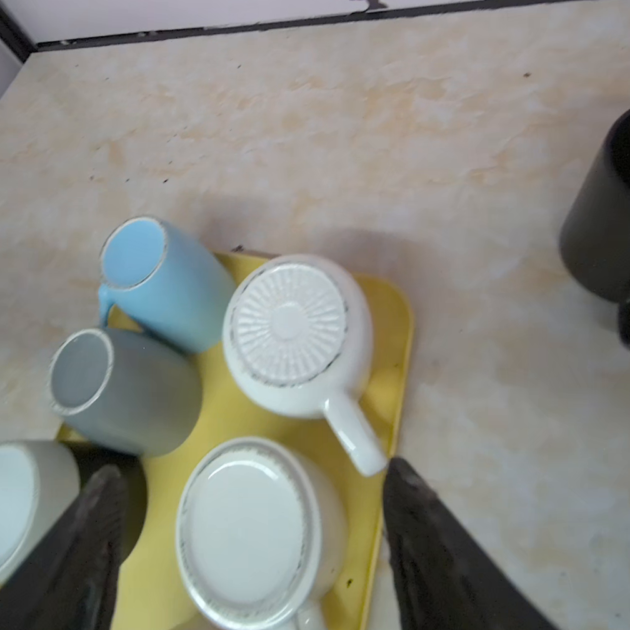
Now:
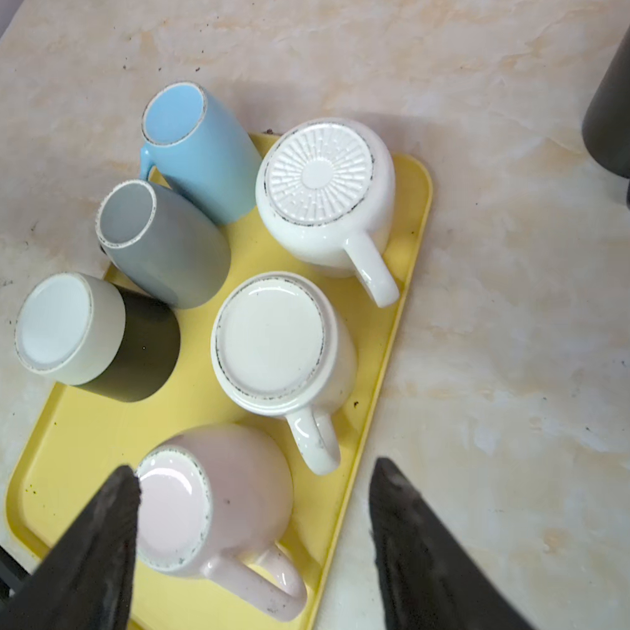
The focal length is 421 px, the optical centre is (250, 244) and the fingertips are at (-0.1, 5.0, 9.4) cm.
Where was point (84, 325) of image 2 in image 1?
[26, 517]
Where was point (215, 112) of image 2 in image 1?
[177, 247]
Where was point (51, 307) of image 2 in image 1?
out of view
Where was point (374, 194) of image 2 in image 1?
[349, 348]
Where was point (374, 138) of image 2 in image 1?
[345, 279]
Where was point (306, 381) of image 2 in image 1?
[287, 591]
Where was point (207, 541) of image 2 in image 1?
out of view
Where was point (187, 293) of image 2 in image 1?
[154, 441]
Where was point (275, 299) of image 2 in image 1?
[247, 479]
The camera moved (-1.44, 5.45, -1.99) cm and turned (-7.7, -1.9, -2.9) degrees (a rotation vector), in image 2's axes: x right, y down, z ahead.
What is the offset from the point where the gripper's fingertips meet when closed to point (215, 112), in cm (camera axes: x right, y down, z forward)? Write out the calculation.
Match in image 1: (177, 247)
Lens distortion: small, but non-square pixels can throw off triangulation
Depth ≈ 31.8 cm
Right of the camera ≈ -2.7 cm
Down from the camera ≈ -9.3 cm
Offset = (right, down, depth) − fingertips = (-2.7, -9.3, 31.8) − (-0.1, 5.0, 9.4) = (-2.6, -14.3, 22.4) cm
Is that point where the fingertips would close? no
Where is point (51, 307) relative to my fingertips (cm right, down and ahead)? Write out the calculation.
Match in image 1: out of view, so can't triangulate
Depth ≈ 29.8 cm
Right of the camera ≈ -14.1 cm
Down from the camera ≈ 4.2 cm
Offset = (right, down, depth) − fingertips = (-14.1, 4.2, 29.8) − (-0.1, 5.0, 9.4) = (-14.0, -0.8, 20.4) cm
Is that point where the fingertips would close? no
